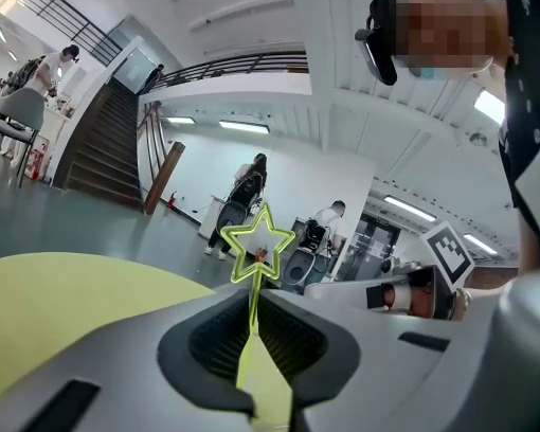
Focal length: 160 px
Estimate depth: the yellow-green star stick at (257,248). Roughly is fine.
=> 2.81m from the camera.
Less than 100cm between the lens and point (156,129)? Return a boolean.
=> False
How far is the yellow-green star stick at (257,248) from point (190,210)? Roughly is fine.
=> Estimated: 1.81m.
